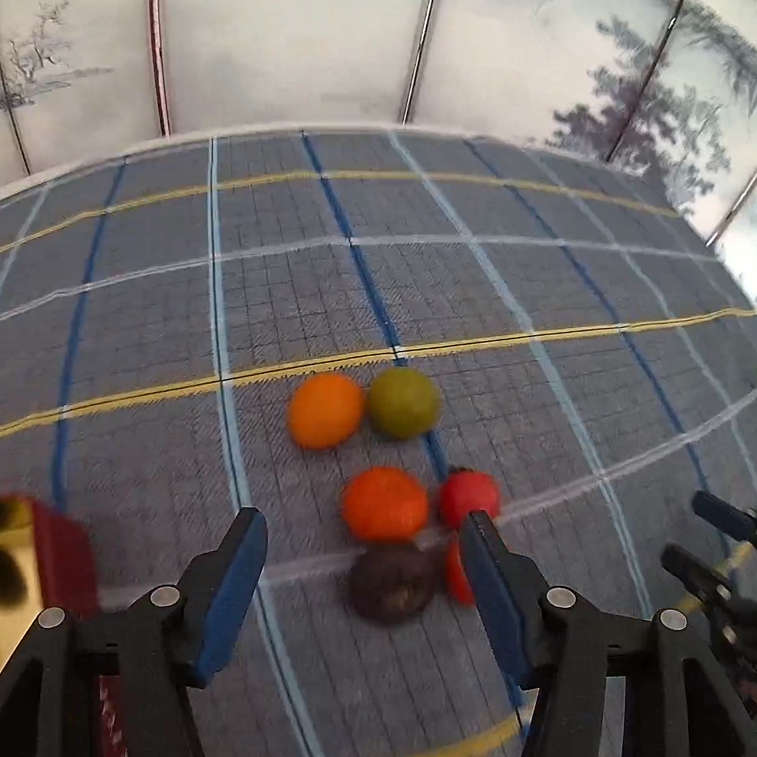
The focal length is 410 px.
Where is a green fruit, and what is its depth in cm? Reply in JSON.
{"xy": [401, 396], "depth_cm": 19.3}
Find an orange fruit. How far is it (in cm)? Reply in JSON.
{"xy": [324, 411], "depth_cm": 18.7}
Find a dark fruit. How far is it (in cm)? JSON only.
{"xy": [394, 579], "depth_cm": 15.5}
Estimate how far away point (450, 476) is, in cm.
18.9
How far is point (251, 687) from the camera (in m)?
0.146
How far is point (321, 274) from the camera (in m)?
0.267
